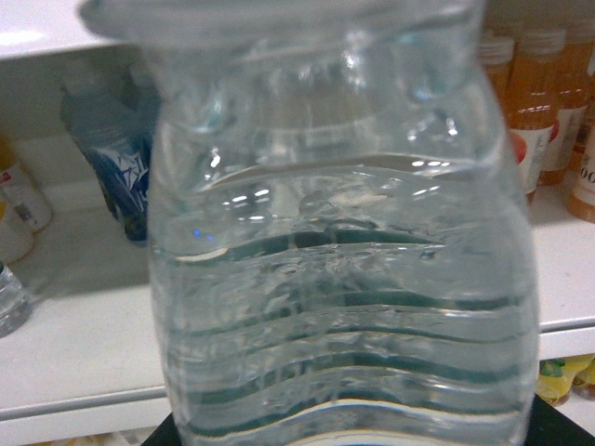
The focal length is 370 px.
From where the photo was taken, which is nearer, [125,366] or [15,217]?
[125,366]

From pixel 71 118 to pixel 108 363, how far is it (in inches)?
10.99

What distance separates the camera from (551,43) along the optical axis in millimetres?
360

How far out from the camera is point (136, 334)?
14.70 inches

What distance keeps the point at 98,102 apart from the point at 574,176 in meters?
0.583

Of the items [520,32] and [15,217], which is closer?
[520,32]

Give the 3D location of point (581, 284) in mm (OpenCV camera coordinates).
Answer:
(267, 51, 355)

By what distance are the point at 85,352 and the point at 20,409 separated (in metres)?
0.062

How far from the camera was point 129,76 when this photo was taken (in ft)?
1.315

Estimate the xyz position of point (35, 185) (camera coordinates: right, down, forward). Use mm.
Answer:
(-397, -69, 545)

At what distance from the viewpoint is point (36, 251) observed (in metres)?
0.514

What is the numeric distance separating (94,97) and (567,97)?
0.532 metres

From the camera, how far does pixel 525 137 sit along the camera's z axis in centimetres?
39.8

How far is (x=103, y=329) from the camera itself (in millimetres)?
385

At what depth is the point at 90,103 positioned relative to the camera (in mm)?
400

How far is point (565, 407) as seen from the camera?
55.1 cm

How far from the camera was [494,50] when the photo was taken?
339 millimetres

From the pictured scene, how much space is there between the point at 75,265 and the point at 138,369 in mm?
218

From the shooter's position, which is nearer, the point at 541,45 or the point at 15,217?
the point at 541,45

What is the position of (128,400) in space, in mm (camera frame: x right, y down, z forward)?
(-153, 147, 323)

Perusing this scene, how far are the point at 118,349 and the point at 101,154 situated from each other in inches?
8.45
